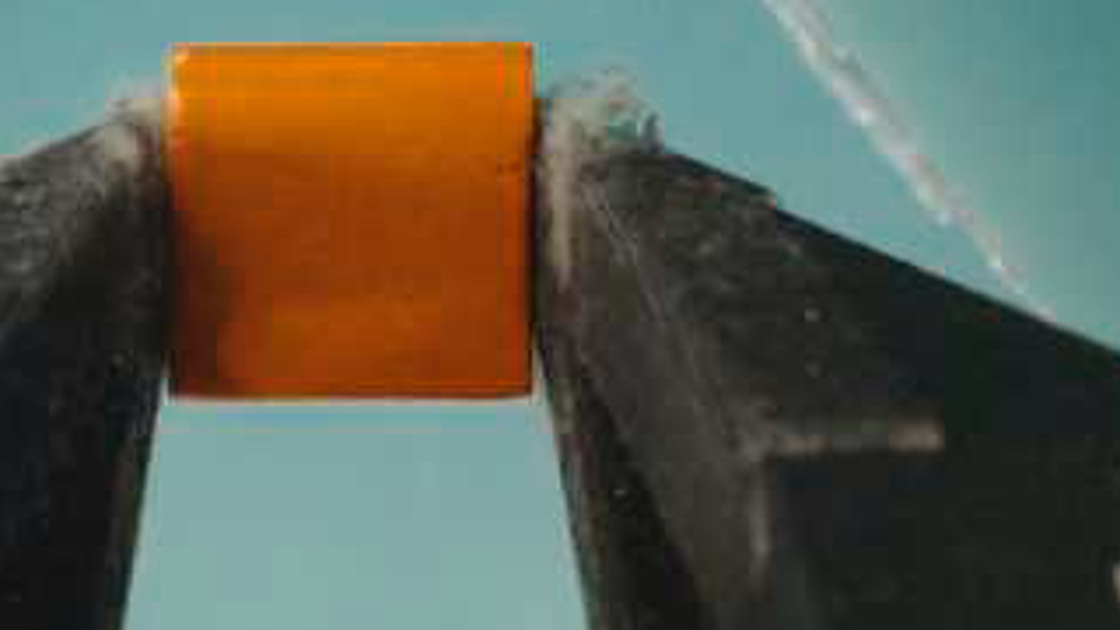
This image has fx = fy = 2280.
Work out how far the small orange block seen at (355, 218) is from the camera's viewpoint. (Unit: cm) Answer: 14.2 centimeters.
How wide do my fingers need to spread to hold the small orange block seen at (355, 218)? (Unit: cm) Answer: 2.2 centimeters.
